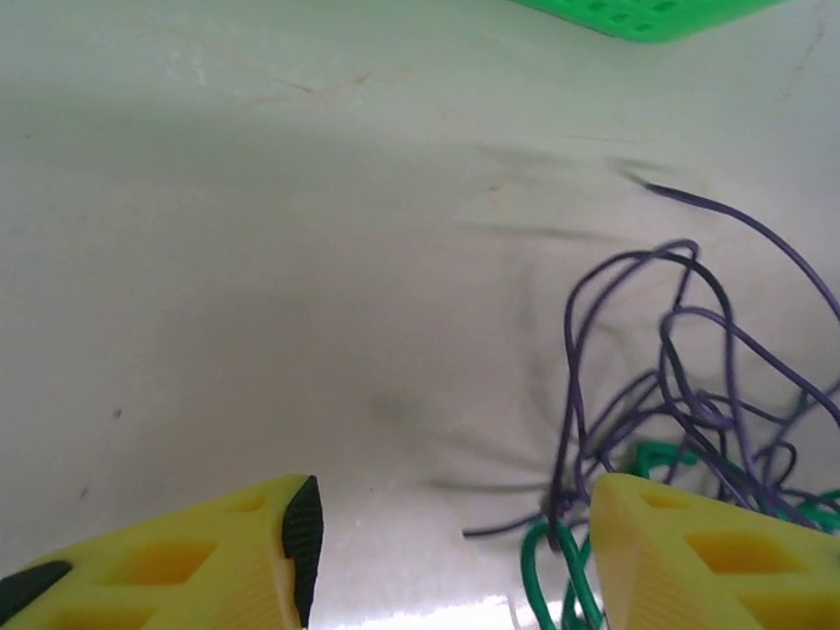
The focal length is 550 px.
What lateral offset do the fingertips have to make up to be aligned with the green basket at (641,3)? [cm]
Estimate: 4.4 centimeters to the right.
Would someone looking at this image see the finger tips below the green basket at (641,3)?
Yes.
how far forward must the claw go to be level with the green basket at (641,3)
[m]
The green basket at (641,3) is 0.076 meters ahead.
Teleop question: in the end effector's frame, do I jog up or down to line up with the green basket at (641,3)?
Go up.
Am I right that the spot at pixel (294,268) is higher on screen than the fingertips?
Yes.
